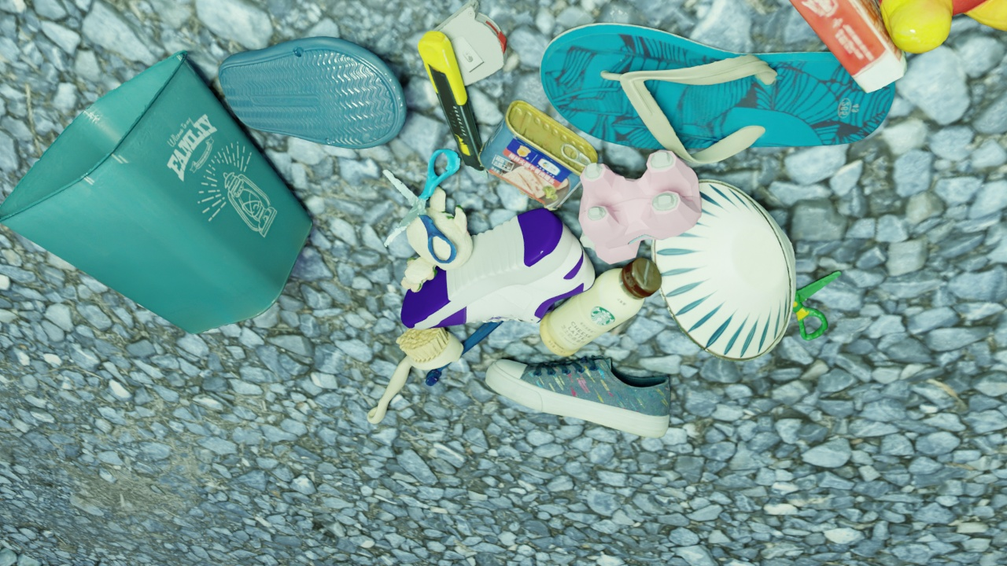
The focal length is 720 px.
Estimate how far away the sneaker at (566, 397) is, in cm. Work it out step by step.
Edge pixels: (488, 367), (670, 410)
Real span parallel to the image plane ≈ 23.4 cm
Span in pixels = √((670 − 488)² + (410 − 367)²) = 187 px
Depth = focal length × real span ÷ span in pixels = 720 × 23.4 ÷ 187 = 90.1 cm
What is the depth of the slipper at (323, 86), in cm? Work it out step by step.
Edge pixels: (218, 69), (406, 106)
Real span parallel to the image plane ≈ 18.0 cm
Span in pixels = √((406 − 218)² + (106 − 69)²) = 192 px
Depth = focal length × real span ÷ span in pixels = 720 × 18.0 ÷ 192 = 67.5 cm
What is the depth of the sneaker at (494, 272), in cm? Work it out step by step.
Edge pixels: (412, 328), (568, 228)
Real span parallel to the image plane ≈ 20.7 cm
Span in pixels = √((568 − 412)² + (328 − 228)²) = 185 px
Depth = focal length × real span ÷ span in pixels = 720 × 20.7 ÷ 185 = 80.6 cm
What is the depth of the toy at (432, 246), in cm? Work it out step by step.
Edge pixels: (438, 187), (414, 291)
Real span parallel to the image plane ≈ 11.5 cm
Span in pixels = √((438 − 414)² + (291 − 187)²) = 107 px
Depth = focal length × real span ÷ span in pixels = 720 × 11.5 ÷ 107 = 77.4 cm
